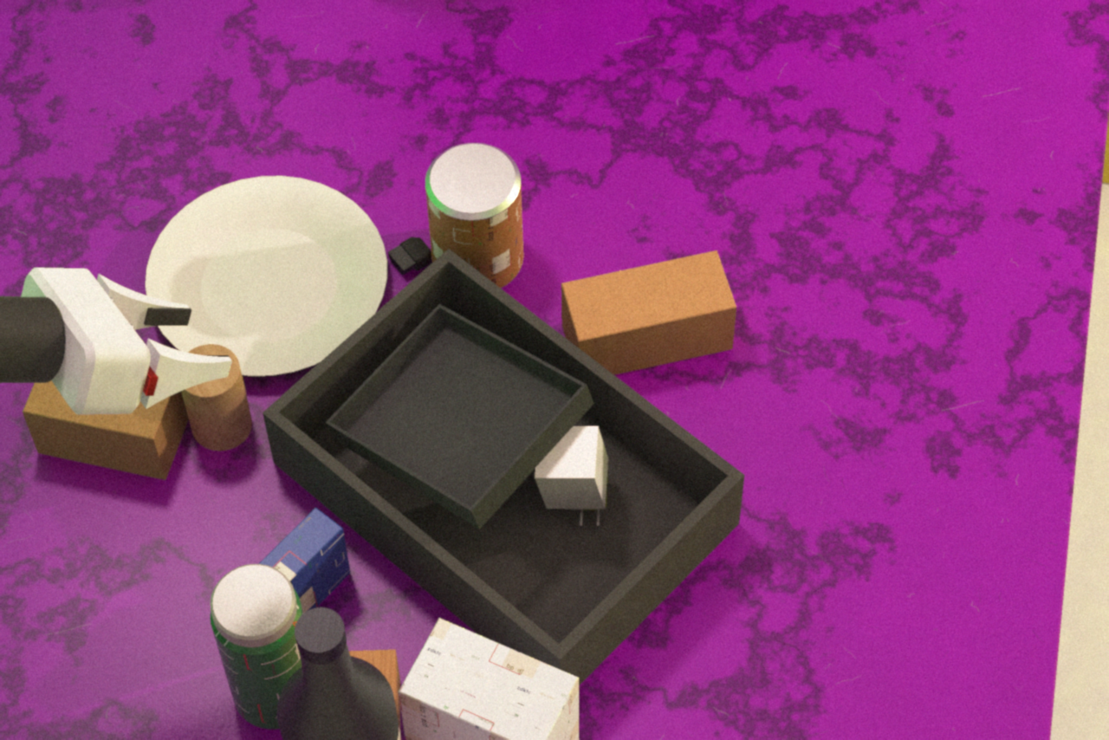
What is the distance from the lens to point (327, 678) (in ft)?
4.902

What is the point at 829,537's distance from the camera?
1840 millimetres

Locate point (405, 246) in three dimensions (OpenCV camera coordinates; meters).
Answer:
(-0.120, -0.100, 1.968)

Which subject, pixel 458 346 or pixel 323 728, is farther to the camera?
pixel 458 346

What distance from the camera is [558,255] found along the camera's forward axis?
6.496ft

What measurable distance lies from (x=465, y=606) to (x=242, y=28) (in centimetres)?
60.9

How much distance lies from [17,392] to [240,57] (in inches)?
14.49

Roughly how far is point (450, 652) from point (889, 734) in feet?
1.133

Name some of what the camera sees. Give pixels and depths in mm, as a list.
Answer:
- cylinder (218, 405): 1831 mm
- block (574, 471): 1783 mm

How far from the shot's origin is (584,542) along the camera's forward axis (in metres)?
1.837

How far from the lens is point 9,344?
1.477m

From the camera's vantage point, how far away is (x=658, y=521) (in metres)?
1.846

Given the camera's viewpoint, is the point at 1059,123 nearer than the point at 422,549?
No

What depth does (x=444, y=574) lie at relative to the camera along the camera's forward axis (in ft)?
5.782

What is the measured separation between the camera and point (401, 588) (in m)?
1.821

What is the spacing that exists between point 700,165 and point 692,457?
322 mm

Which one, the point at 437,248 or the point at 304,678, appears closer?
the point at 304,678

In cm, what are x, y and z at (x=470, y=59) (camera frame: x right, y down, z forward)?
(-7.2, -26.6, 208.9)
